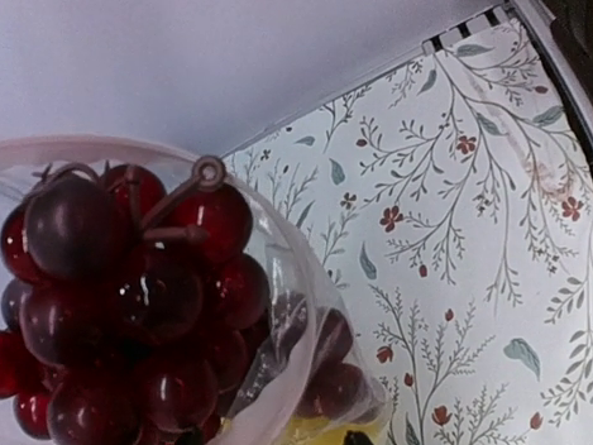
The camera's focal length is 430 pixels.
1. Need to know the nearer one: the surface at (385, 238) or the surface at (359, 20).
The surface at (385, 238).
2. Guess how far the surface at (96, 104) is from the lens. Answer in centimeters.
I'd say 48.6 cm.
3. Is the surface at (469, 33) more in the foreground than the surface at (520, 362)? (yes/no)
No
